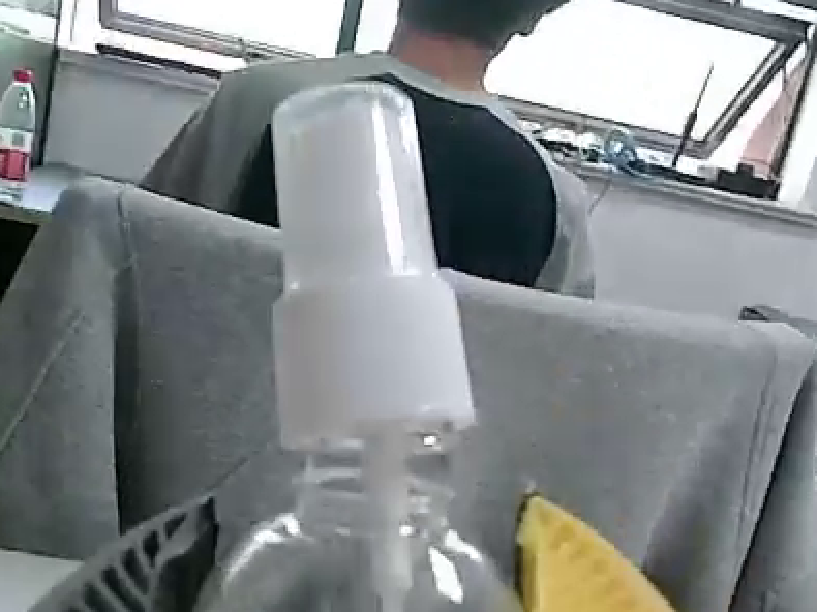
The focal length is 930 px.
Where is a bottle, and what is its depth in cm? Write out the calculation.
Pixel: (15, 116)
Edge pixels: (7, 196), (22, 69)
Size in the image = √((22 - 7)² + (196 - 69)²) = 128 px
Actual size ≈ 20.6 cm
Depth = focal length × actual size / size in the image = 930 × 20.6 / 128 = 149.7 cm
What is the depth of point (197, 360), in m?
0.53
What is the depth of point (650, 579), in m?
0.56
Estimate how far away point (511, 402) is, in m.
0.52
